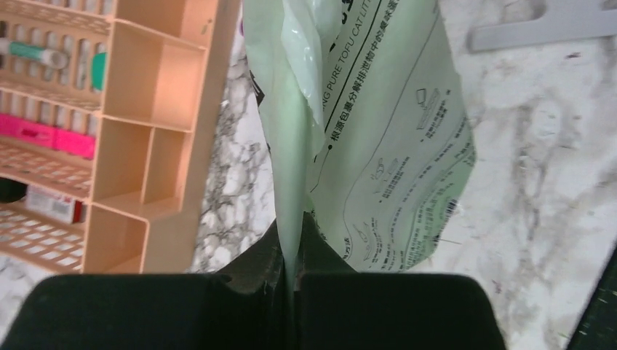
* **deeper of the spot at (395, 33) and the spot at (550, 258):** The spot at (550, 258)
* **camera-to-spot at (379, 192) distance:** 188 mm
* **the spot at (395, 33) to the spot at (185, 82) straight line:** 243 mm
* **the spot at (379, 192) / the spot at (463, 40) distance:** 195 mm
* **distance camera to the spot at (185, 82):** 319 mm
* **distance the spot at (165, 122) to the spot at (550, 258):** 402 mm
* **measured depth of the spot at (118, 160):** 300 mm
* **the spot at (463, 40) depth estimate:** 288 mm
